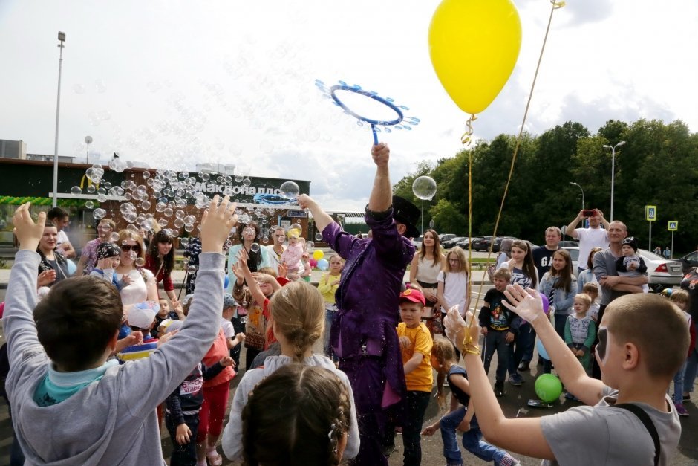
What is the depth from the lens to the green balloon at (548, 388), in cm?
494.5
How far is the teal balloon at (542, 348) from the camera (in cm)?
596.9
